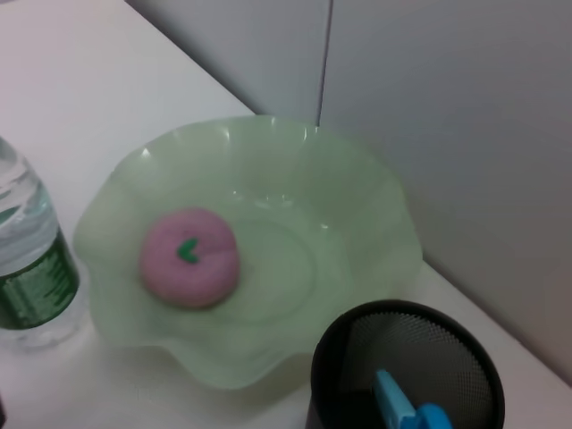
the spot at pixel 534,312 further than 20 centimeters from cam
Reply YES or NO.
YES
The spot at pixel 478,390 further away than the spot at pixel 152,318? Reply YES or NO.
NO
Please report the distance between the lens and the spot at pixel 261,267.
39.1 centimeters
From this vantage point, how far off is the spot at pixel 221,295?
35.2 centimeters
